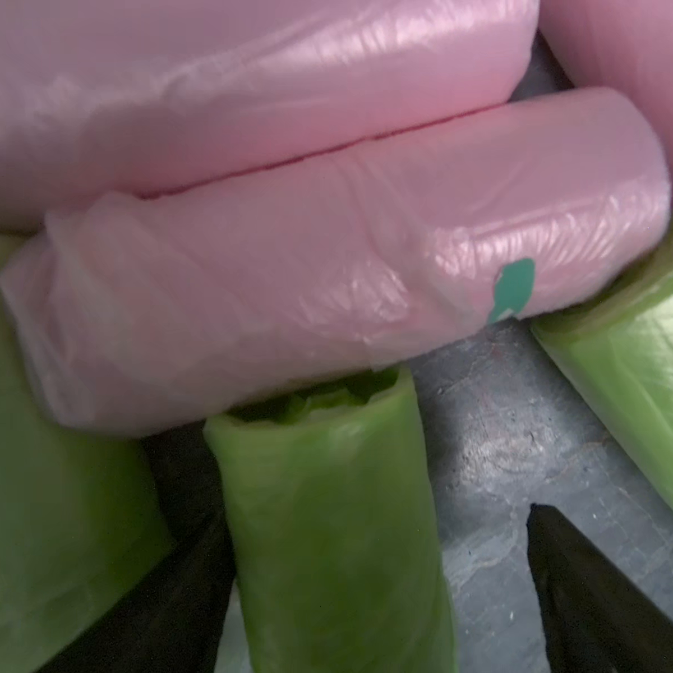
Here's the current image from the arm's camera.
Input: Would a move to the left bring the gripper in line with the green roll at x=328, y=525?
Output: yes
